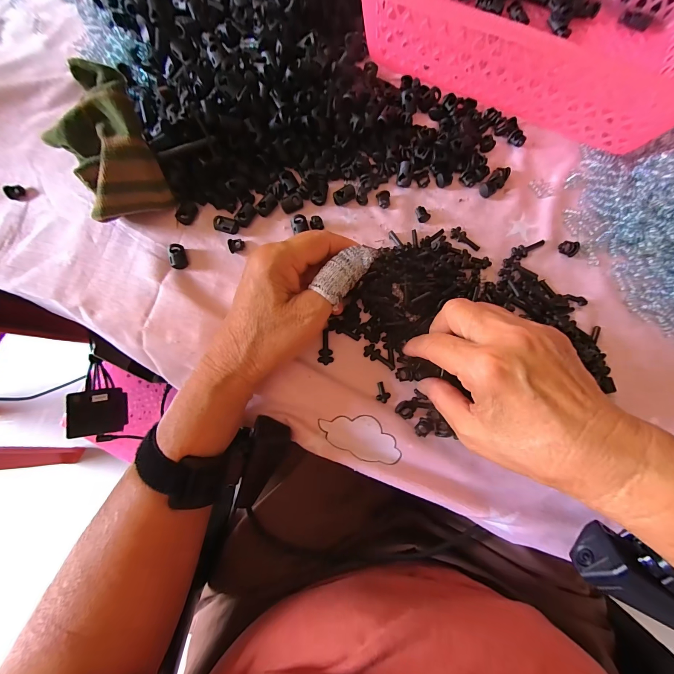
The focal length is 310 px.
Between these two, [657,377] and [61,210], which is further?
[61,210]

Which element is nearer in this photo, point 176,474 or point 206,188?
point 176,474

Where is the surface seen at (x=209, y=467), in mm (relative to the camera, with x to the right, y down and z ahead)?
(-88, 90, 211)

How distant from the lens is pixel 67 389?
0.650 meters

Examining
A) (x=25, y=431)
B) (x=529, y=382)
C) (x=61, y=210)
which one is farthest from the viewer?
(x=25, y=431)

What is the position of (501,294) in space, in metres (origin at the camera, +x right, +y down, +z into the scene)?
(0.141, -0.036, 0.262)

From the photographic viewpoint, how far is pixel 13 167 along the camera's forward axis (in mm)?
290

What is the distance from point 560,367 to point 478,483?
120 millimetres

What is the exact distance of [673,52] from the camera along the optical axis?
28.1 cm

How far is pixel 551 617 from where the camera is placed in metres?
0.251

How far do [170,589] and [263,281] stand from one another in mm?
220

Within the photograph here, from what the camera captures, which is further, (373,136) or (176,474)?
(373,136)

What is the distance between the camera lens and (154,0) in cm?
28.3

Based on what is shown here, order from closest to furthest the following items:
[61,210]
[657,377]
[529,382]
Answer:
[529,382]
[657,377]
[61,210]

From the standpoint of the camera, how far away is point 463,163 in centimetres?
28.2

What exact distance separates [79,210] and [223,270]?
14.9 centimetres

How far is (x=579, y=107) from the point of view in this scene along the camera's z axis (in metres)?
0.245

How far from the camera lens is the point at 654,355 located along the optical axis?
0.256 meters

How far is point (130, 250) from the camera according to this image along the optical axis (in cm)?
27.6

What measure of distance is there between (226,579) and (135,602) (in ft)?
0.330

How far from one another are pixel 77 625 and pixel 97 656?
0.023 meters

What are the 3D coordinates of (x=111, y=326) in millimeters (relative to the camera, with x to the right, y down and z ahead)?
(-197, -9, 268)

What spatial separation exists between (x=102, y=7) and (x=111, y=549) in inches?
19.19
